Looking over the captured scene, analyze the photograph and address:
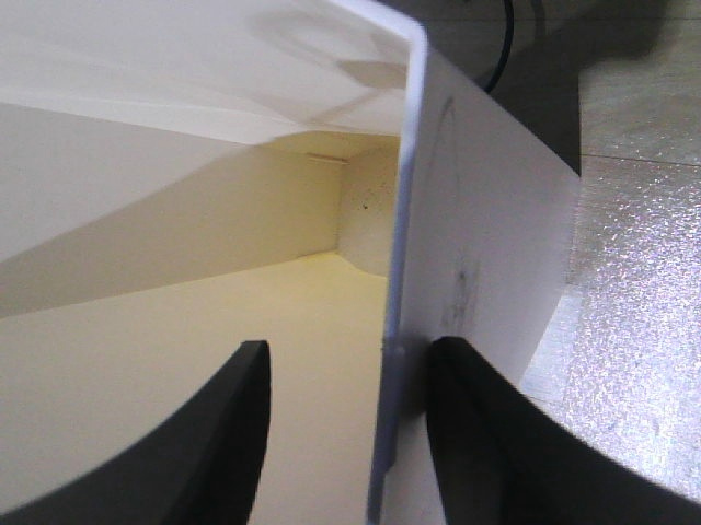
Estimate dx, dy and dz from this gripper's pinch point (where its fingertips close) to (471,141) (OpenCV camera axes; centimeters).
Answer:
(2.8, -5.4, 0.8)

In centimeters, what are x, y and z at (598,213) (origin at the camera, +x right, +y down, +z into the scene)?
(23.7, -2.9, 52.4)

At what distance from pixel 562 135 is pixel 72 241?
17.43 inches

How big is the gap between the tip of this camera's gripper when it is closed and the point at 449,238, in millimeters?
38

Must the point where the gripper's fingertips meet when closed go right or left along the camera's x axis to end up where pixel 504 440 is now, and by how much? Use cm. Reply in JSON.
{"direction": "right", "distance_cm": 2.2}

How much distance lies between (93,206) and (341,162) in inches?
12.59

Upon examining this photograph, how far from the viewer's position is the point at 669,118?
1.626 ft

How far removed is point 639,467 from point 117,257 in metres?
0.487

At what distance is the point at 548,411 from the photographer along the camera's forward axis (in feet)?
1.784

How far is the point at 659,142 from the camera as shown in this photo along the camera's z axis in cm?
49.9

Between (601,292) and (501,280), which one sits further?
(601,292)

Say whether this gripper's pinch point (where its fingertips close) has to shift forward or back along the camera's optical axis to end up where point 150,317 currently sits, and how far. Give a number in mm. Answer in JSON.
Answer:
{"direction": "forward", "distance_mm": 258}

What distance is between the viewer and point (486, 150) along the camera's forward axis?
0.143 meters

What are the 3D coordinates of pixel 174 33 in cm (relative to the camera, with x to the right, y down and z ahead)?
(-4.4, -5.3, 13.7)

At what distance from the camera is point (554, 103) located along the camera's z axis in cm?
54.1

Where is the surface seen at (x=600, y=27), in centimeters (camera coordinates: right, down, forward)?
(23.8, -20.7, 52.3)

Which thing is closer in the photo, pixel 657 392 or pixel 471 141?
pixel 471 141

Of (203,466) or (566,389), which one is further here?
(566,389)

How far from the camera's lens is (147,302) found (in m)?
0.391

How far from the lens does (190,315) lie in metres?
0.394

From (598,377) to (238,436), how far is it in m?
0.514

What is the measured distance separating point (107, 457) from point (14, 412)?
0.383 feet

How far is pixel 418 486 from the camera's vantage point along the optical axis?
12.7 centimetres

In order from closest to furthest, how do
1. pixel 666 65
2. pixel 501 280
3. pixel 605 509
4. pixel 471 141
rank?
pixel 605 509
pixel 471 141
pixel 501 280
pixel 666 65

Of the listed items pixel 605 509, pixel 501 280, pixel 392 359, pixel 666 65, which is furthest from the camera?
pixel 666 65

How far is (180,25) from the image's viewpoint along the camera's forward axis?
0.423 feet

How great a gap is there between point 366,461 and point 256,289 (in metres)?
0.227
